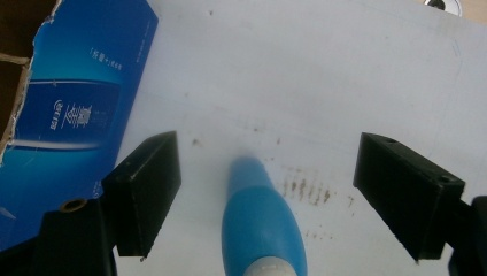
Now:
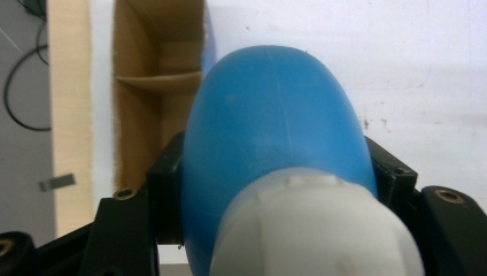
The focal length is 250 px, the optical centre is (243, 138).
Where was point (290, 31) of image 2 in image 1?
[268, 38]
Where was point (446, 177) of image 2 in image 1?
out of view
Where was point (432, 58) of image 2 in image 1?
[440, 137]
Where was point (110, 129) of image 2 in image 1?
out of view
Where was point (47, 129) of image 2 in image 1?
out of view
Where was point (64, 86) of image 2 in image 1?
out of view
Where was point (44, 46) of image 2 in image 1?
out of view
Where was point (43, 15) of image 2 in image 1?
out of view
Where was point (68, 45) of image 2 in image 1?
out of view
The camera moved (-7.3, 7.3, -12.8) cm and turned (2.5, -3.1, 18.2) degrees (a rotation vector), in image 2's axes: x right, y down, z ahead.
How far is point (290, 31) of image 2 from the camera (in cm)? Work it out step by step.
Match in image 1: (268, 38)
Lens distortion: small
Without the rotation = (268, 38) rotated by (-2.5, 3.1, -18.2) degrees = (251, 45)
Disparity in x = 251 - 290 = -39 px
Pixels from centre = 251 - 243 = 8 px
Depth = (focal length * move right - pixels from centre * move ahead) / disparity = (250 * (-7.3) - 8 * (-12.8)) / (-39) = (-1825 - (-102.4)) / (-39) = -1722.6 / (-39) = 44.2 cm
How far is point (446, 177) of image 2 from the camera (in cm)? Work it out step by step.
Match in image 1: out of view, so can't triangulate
Estimated depth ≈ 44.2 cm
